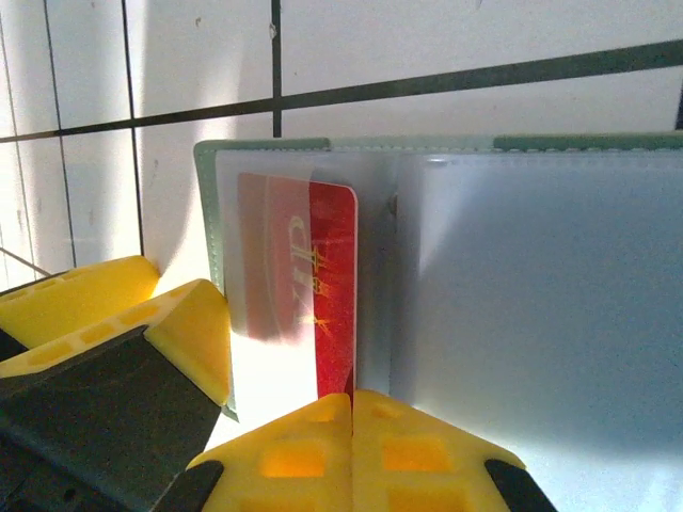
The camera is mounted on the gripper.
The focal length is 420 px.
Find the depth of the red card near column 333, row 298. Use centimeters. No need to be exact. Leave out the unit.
10
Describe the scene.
An open holder with pale green edges and clear plastic pockets lies on white tiles with dark lines. A red card with gold markings is partly tucked into its left pocket. Yellow and black gripper parts reach in from the left and bottom, and bright light falls across the scene.
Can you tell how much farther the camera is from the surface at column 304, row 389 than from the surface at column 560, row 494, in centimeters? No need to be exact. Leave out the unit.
3
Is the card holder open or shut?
The card holder is lying open.
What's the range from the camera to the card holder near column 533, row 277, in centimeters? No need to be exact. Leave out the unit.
8
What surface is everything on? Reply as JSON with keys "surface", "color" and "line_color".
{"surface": "tiles", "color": "white", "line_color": "dark"}
